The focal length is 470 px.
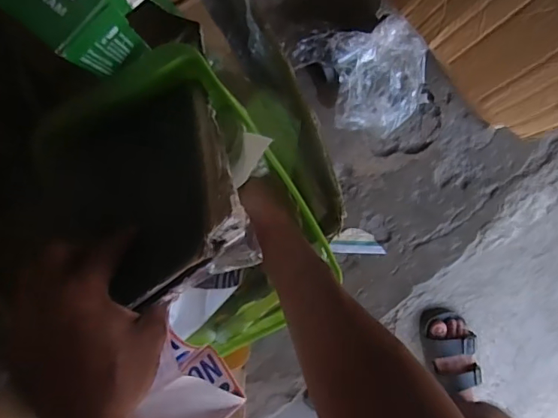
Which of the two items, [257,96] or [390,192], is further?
[390,192]

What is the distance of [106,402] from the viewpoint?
0.989 ft

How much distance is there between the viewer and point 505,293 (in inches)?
38.11

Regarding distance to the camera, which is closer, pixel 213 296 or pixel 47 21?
pixel 47 21

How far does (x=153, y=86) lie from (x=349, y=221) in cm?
49.8

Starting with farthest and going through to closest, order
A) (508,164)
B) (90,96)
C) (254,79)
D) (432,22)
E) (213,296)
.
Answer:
(508,164) → (254,79) → (432,22) → (90,96) → (213,296)

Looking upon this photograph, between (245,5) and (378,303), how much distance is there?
573 mm

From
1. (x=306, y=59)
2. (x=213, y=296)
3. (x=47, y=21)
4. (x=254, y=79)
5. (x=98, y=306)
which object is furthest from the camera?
(x=306, y=59)

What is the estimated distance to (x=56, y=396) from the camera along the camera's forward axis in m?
0.307

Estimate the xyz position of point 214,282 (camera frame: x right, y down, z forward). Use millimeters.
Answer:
(-62, 72, 479)

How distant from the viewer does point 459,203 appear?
35.09 inches

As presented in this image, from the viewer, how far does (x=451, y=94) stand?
88.1 cm

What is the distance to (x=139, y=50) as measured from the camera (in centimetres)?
50.8

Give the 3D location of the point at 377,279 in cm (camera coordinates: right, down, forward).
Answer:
(18.9, 13.3, 89.9)

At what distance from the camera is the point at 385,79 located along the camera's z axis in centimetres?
81.9

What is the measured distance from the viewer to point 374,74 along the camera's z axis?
0.782 m

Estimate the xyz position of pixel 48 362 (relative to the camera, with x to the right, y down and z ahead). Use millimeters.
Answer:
(-143, 95, 314)

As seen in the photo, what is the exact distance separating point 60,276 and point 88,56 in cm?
20.3

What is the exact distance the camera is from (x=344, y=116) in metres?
0.823

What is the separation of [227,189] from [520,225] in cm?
75.1

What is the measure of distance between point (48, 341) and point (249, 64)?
457mm

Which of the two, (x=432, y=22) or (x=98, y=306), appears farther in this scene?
(x=432, y=22)

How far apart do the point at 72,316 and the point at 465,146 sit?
2.581ft
